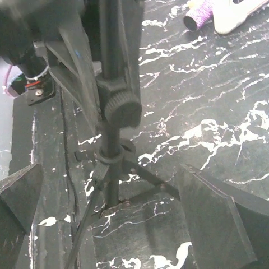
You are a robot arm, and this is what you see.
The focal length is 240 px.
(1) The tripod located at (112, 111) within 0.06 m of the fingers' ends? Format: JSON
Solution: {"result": true}
